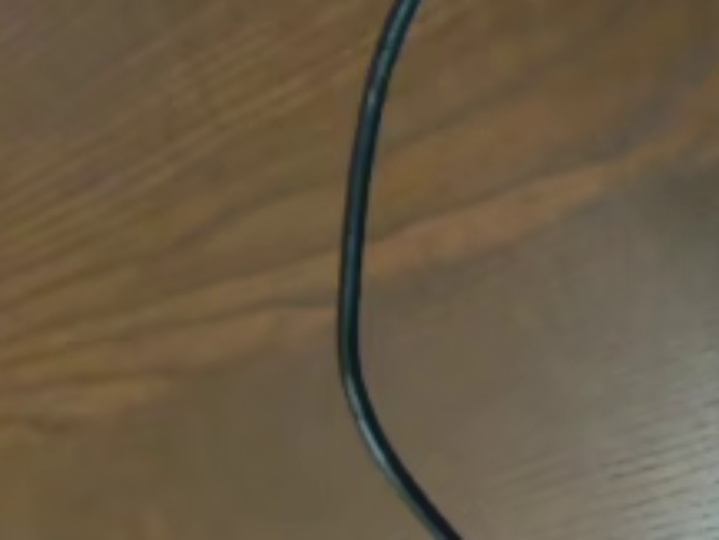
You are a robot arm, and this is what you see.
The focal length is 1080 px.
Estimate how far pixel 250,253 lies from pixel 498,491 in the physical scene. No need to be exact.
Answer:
0.14 m
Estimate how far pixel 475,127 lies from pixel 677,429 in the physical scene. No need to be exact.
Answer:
0.13 m
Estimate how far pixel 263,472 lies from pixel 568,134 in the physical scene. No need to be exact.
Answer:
0.21 m
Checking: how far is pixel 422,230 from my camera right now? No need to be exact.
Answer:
0.40 m
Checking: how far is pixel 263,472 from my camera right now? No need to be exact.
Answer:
0.47 m
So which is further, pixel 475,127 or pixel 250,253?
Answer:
pixel 250,253
